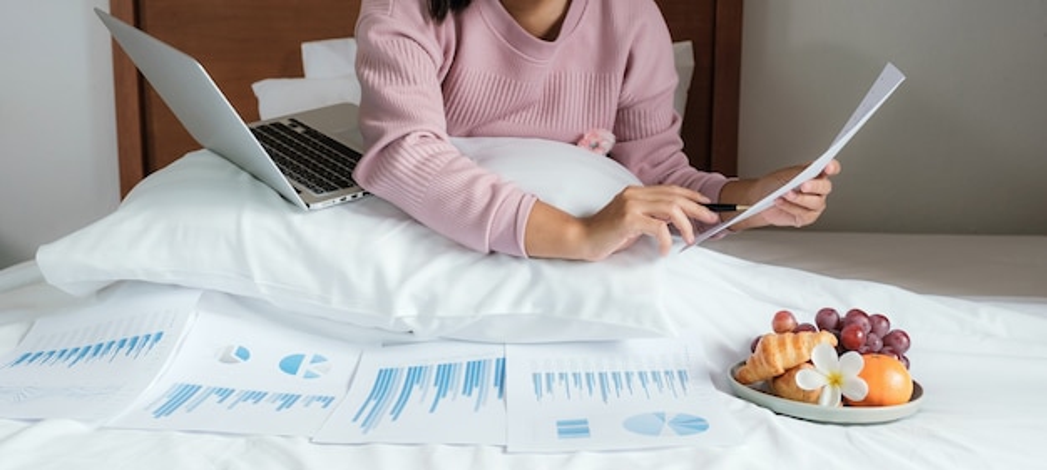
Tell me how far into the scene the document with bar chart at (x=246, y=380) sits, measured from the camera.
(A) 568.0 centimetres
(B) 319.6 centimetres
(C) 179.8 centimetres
C
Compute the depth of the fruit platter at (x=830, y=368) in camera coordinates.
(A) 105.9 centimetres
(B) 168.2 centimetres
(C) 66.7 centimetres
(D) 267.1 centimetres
B
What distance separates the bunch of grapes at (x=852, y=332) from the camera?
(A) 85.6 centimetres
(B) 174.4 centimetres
B
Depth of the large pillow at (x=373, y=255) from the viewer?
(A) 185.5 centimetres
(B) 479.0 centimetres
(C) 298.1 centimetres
A
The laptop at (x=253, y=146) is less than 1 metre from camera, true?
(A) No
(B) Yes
A
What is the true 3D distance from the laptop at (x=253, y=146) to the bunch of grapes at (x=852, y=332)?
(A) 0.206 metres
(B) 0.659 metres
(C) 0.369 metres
B
